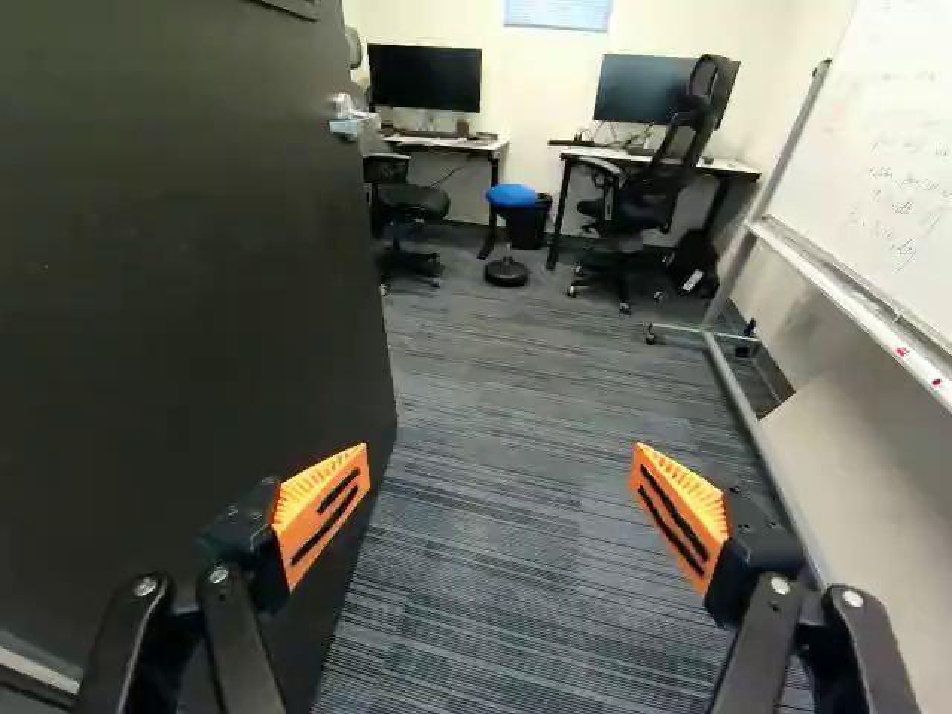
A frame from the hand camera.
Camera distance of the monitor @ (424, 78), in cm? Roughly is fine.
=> 249 cm
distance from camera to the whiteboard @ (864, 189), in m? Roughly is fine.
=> 0.98 m
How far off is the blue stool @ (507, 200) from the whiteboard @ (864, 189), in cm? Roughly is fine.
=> 156 cm
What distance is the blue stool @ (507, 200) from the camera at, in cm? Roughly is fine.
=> 210 cm
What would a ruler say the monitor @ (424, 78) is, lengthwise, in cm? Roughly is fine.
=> 80 cm
